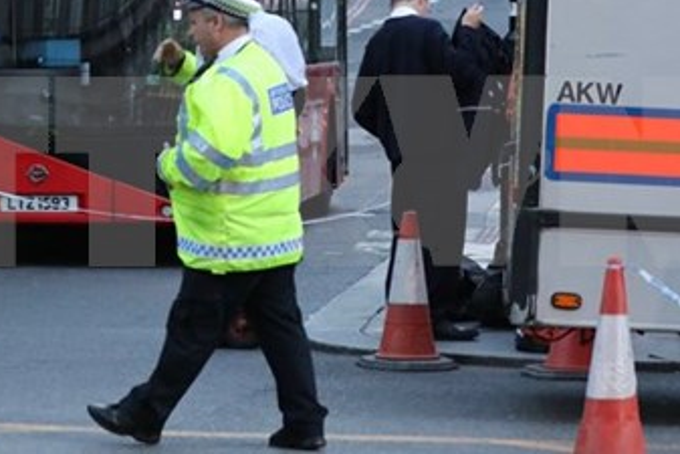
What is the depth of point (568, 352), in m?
13.312
